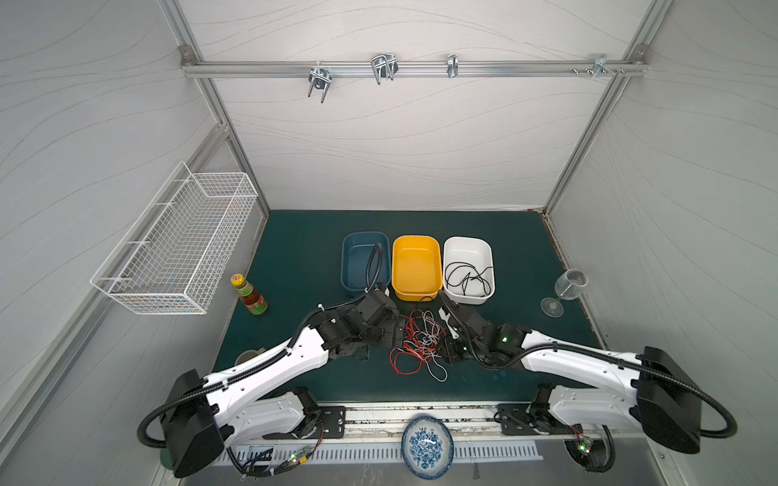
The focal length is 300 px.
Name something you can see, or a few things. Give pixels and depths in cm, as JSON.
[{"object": "black cable", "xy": [479, 277], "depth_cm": 103.3}, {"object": "white plastic bin", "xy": [469, 278], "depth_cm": 100.9}, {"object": "metal crossbar rail", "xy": [310, 69], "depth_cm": 78.7}, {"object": "yellow plastic bin", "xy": [416, 268], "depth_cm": 103.4}, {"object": "sauce bottle yellow cap", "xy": [256, 304], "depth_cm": 88.5}, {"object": "blue white patterned plate", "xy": [428, 444], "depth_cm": 71.2}]
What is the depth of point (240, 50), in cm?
80.9
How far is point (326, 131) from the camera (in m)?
0.988
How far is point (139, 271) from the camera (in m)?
0.609
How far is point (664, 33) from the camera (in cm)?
75.5
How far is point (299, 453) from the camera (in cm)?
69.3
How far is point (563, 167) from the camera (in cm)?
111.4
